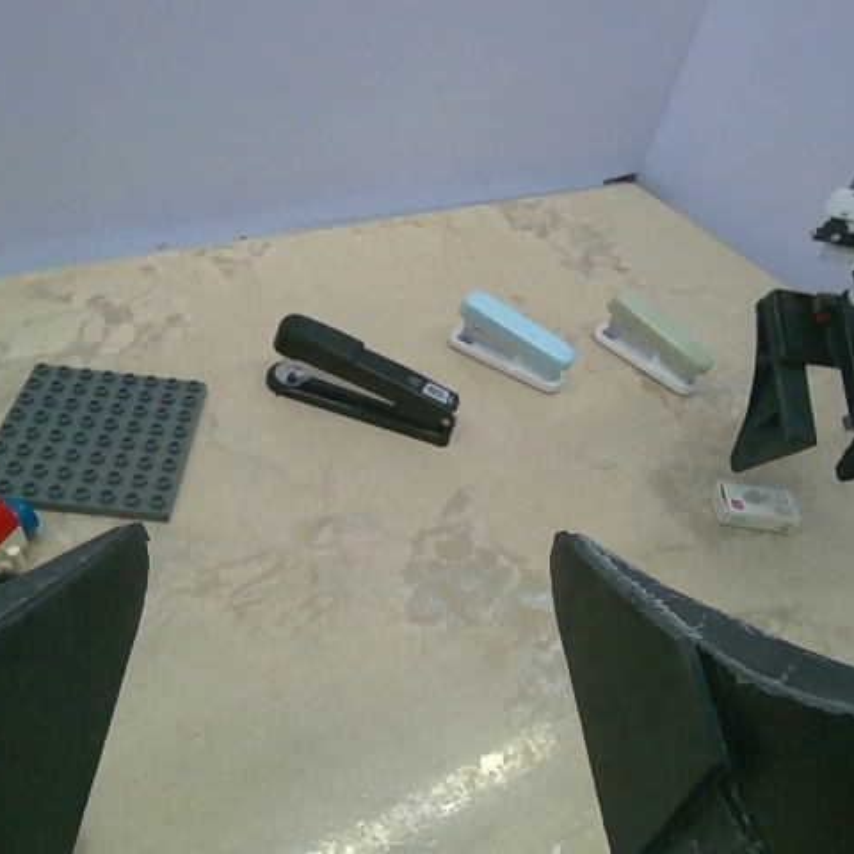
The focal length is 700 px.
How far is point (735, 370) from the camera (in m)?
0.655
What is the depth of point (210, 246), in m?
0.680
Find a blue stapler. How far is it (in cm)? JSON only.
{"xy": [495, 333], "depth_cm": 58.4}
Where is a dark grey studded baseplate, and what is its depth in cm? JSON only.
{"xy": [88, 440], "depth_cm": 47.2}
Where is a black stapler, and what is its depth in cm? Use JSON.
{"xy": [408, 404], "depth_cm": 51.6}
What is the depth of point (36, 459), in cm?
45.4
